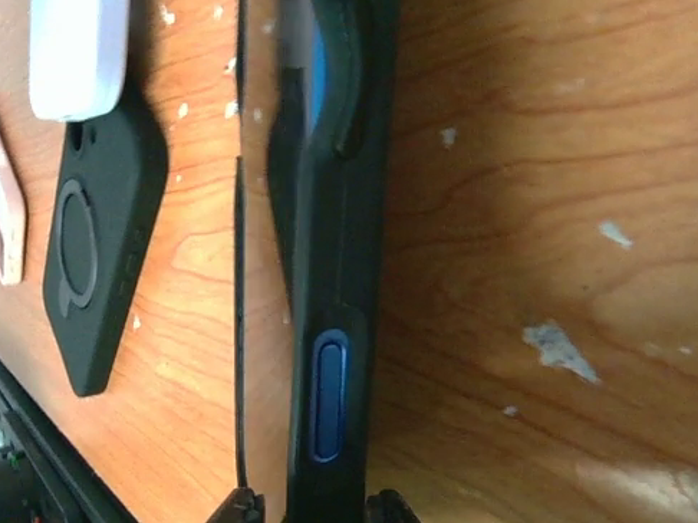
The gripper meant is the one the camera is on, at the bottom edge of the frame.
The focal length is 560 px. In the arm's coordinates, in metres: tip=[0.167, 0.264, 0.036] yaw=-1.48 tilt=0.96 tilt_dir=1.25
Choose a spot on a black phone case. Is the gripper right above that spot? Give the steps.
Black phone case: at (112, 178)
Spot straight below the gripper: (431, 468)
Gap right in the image ≈ -0.137 m
Gap up in the image ≈ 0.068 m
Image right, in the arm's axes = (cos(yaw), sin(yaw)) = (cos(-1.48), sin(-1.48)) = (0.091, -0.996)
Image up, in the arm's axes = (-sin(yaw), cos(yaw)) = (0.996, 0.091)
Move = gap right * image right + gap up * image up = -0.137 * (0.091, -0.996) + 0.068 * (0.996, 0.091) = (0.055, 0.143) m
Goal = tip + move = (0.167, 0.264) + (0.055, 0.143) = (0.222, 0.407) m
Distance to move = sqrt(0.055^2 + 0.143^2) = 0.153 m
Lined up (within 0.02 m)? 0.153 >= 0.02, so no
